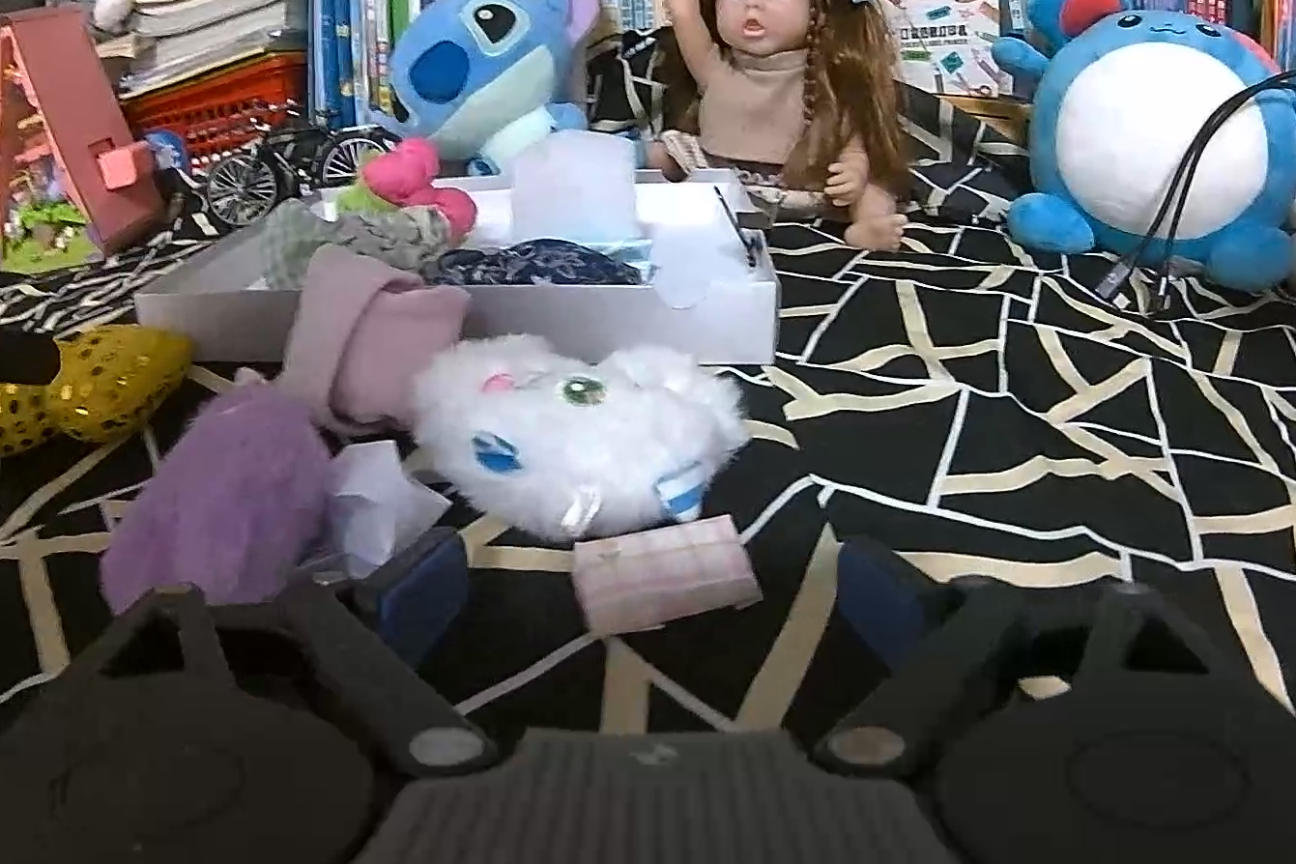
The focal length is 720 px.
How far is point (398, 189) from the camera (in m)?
0.35
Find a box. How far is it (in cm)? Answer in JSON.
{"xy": [724, 315], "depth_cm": 27.8}
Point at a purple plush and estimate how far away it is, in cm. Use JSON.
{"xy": [230, 511], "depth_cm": 13.4}
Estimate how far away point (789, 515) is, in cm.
20.2
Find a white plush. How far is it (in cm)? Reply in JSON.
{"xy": [558, 446], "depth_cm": 17.9}
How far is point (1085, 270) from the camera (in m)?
0.38
